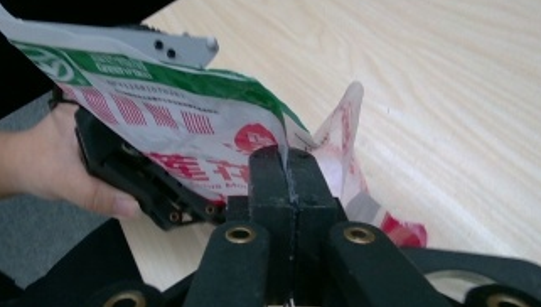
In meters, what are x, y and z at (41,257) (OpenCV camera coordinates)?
(-0.644, 0.292, 0.985)

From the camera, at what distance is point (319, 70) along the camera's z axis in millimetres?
333

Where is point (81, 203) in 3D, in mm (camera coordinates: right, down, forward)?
(-118, 31, 222)

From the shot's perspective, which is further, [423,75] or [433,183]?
[423,75]

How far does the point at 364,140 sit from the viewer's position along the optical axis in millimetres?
286

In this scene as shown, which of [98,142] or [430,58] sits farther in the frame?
[430,58]

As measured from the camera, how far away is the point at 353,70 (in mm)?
325

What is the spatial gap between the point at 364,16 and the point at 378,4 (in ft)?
0.065

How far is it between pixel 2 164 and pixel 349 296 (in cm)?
27.6

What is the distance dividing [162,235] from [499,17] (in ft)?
1.094

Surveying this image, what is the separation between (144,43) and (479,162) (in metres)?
0.229

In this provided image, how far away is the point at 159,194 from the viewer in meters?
0.210

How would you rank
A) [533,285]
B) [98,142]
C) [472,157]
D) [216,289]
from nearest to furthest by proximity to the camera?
[216,289] < [533,285] < [98,142] < [472,157]

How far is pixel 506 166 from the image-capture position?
0.833ft

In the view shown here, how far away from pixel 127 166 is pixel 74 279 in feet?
0.739

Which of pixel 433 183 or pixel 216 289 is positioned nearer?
pixel 216 289

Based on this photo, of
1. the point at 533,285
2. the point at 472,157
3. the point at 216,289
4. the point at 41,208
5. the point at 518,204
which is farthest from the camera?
the point at 41,208

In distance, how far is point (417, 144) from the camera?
276mm

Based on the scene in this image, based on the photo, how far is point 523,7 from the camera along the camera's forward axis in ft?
1.057

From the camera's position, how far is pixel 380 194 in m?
0.261

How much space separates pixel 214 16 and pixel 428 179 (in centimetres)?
28.7

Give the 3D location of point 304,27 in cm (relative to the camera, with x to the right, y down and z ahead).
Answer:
(3.3, -12.5, 36.7)

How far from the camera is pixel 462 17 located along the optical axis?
330 mm
